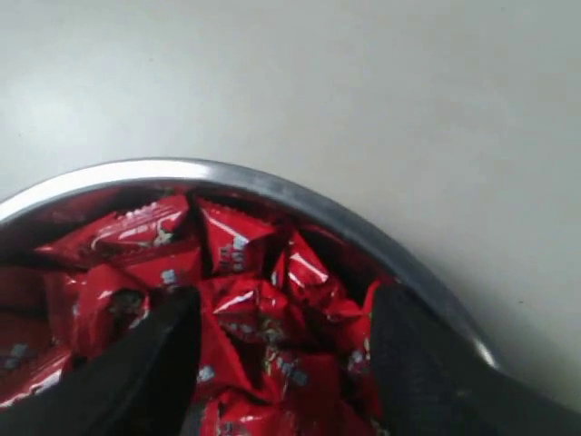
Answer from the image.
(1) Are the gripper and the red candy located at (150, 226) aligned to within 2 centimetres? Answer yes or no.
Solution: No
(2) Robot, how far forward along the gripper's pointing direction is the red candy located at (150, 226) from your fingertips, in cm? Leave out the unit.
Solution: 3.2
